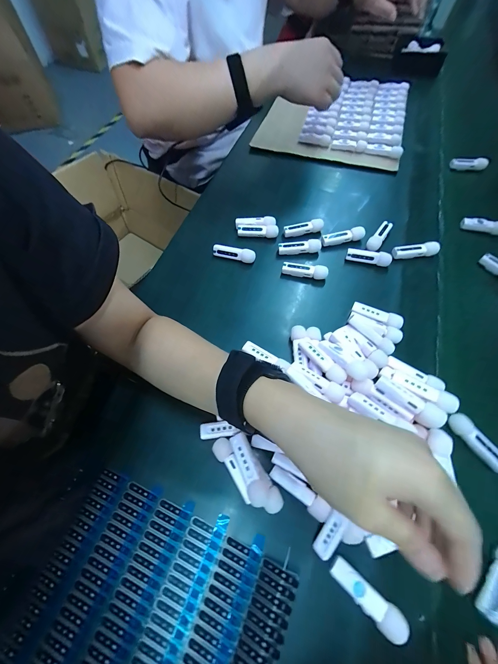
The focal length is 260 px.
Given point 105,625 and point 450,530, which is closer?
point 450,530

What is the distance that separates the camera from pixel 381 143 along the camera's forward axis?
504mm

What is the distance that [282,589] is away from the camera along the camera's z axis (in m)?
0.217

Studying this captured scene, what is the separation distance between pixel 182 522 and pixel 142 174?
73.1cm

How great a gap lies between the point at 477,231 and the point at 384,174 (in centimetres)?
18.8

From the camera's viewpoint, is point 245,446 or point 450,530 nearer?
point 450,530

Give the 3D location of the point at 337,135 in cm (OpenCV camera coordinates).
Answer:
(17.8, -39.8, 52.9)

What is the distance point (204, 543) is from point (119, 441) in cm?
12.8

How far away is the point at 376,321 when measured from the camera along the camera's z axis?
331 mm

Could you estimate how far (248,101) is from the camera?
1.347ft

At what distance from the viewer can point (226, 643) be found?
209mm

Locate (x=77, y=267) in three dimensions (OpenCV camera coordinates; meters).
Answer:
(-0.128, -0.048, 0.194)

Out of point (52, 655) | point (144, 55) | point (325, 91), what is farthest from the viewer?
point (325, 91)

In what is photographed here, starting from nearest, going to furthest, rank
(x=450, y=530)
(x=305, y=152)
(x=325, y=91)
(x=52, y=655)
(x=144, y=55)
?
(x=450, y=530)
(x=52, y=655)
(x=144, y=55)
(x=325, y=91)
(x=305, y=152)

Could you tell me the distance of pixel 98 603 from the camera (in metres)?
0.223

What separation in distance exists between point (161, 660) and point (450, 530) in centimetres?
24.6

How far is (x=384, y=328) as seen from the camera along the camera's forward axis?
0.326 meters

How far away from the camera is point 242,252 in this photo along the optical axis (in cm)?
38.7

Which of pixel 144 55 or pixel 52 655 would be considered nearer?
pixel 52 655

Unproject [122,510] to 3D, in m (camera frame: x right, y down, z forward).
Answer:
(-0.123, 0.174, 0.254)

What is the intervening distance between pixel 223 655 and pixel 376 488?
21.0 centimetres

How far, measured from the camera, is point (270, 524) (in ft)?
0.802

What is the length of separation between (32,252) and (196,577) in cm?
29.0
